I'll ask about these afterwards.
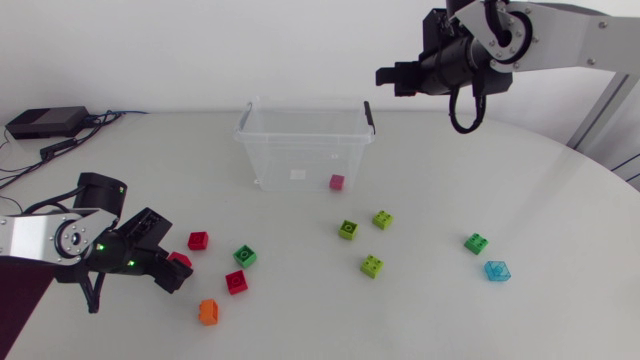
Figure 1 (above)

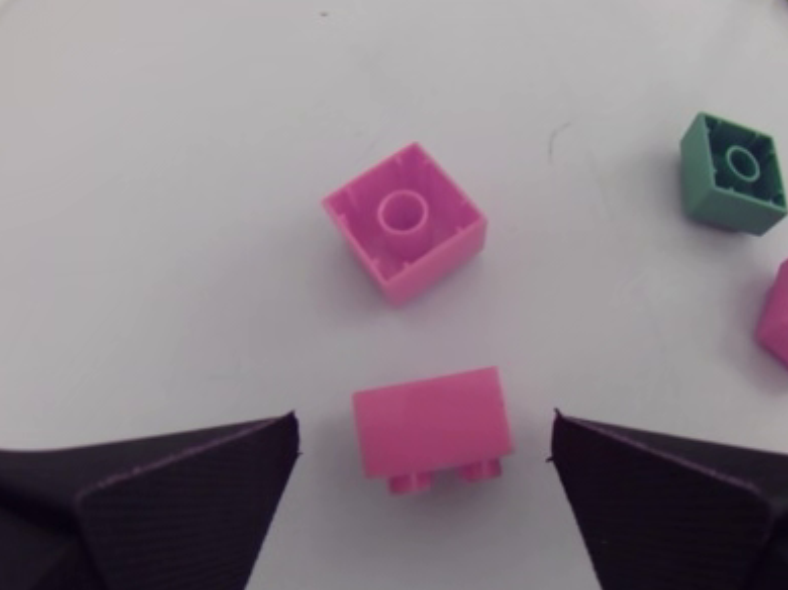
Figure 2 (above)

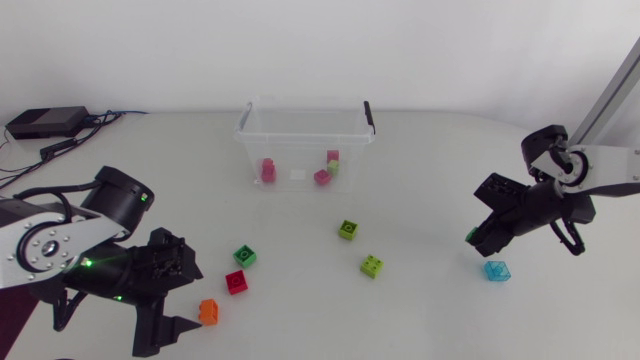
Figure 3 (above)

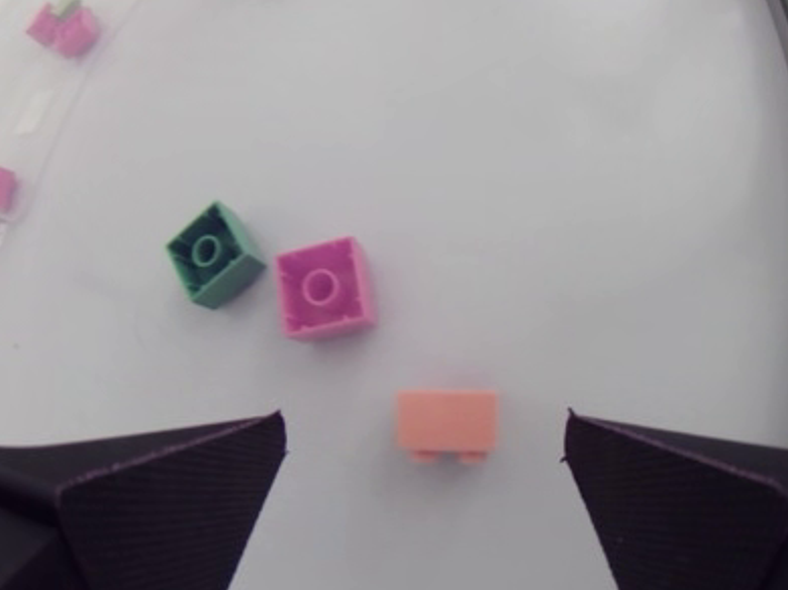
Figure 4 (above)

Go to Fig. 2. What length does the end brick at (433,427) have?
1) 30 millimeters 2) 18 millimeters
1) 30 millimeters
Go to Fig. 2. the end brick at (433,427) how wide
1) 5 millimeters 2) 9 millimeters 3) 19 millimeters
3) 19 millimeters
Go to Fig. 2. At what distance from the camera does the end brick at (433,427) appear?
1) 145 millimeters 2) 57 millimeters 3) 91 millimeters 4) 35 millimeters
3) 91 millimeters
